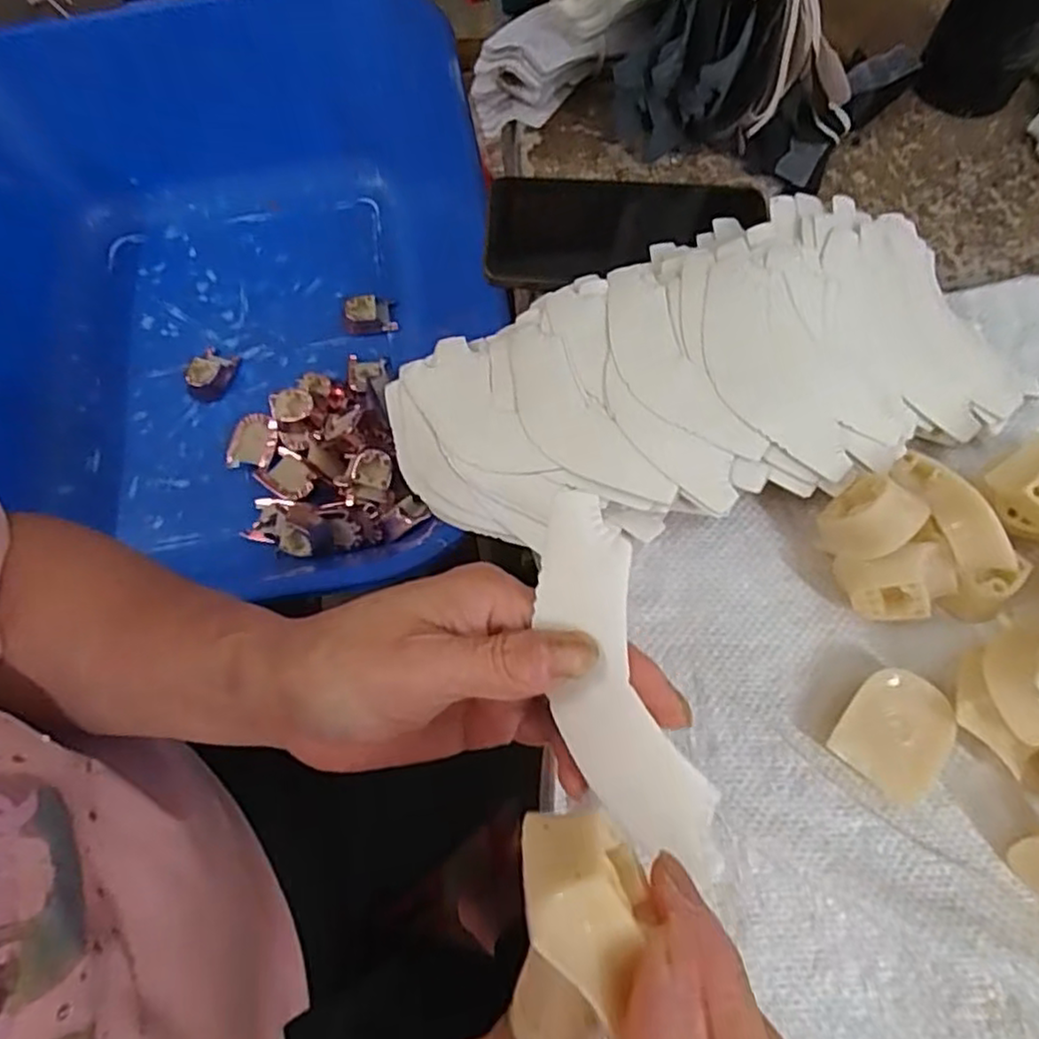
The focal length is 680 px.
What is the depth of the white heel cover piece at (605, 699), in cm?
20.9
